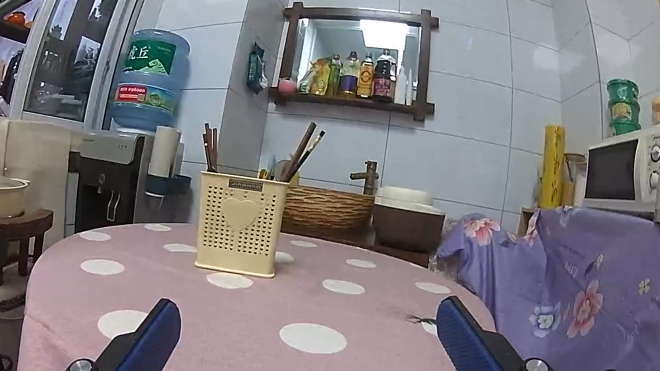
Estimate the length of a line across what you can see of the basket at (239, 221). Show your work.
Physical size: about 13.3 cm
Edges: (198, 218), (279, 231)
Apparent size = sqrt((279 - 198)^2 + (231 - 218)^2) = 82 px
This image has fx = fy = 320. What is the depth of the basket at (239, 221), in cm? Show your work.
Distance = focal length * physical size / apparent size = 320 * 13.3 / 82 = 51.9 cm
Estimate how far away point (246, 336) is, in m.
0.301
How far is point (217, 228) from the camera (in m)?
0.497
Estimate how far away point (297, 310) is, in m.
0.395
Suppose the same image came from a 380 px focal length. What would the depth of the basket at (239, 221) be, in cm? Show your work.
Distance = focal length * physical size / apparent size = 380 * 13.3 / 82 = 61.6 cm
